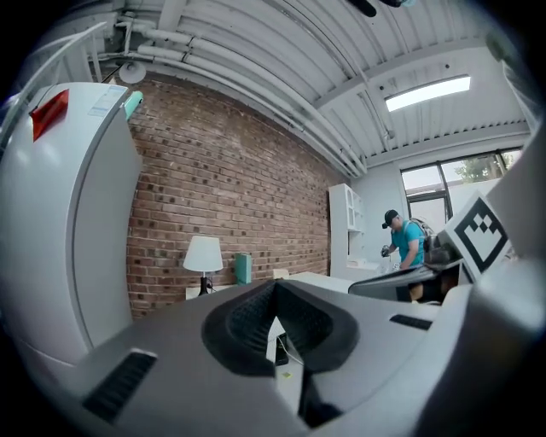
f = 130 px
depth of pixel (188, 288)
638 mm.
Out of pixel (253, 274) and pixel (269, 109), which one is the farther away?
Pixel (269, 109).
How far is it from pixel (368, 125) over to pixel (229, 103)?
1901 mm.
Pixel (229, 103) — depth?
896 mm.
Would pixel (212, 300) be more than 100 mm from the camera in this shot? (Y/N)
N.
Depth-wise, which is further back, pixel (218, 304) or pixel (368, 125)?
Pixel (368, 125).
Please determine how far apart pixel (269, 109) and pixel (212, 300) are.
1612 mm.
